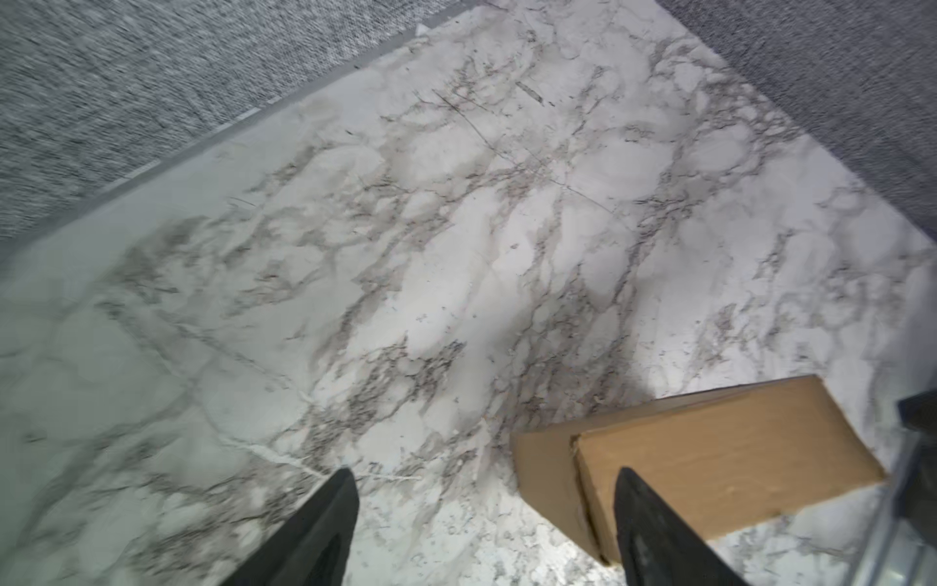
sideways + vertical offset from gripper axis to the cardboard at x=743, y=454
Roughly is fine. 12 centimeters right / 4 centimeters down
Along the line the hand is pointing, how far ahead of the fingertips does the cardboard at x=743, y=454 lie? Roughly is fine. around 4 centimeters
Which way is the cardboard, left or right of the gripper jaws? right
